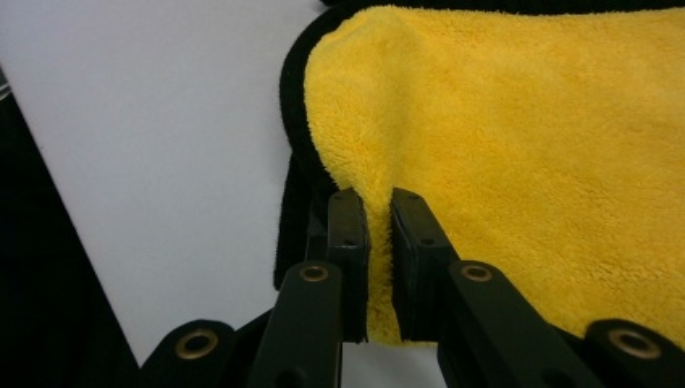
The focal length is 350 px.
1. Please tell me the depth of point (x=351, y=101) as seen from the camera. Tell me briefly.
The estimated depth of point (x=351, y=101) from the camera is 0.121 metres.
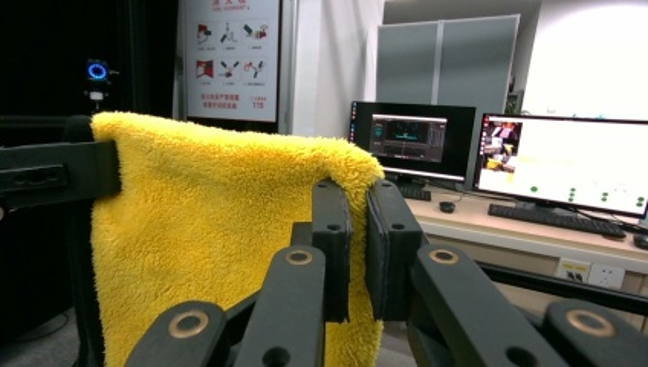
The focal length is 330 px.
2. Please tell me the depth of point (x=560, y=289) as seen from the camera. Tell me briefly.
The estimated depth of point (x=560, y=289) from the camera is 0.835 metres.
